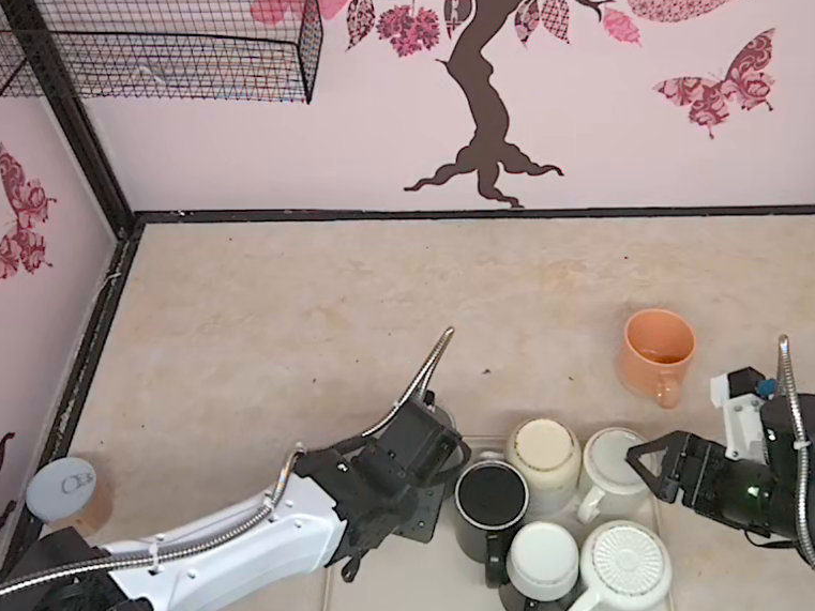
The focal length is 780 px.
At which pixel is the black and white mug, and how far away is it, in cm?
(543, 564), 78.7 cm
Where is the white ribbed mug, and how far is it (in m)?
(627, 564), 0.798 m
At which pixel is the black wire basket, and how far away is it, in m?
(95, 16), 0.973 m
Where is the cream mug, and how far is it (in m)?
(548, 448), 0.875 m
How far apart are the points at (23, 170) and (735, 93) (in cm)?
98.8
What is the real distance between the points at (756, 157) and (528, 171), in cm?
35.6
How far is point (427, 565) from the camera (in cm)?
87.4
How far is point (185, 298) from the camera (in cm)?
114.1
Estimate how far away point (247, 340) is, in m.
1.092
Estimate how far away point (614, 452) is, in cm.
88.3
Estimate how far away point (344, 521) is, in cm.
58.9
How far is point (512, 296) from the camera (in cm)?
113.3
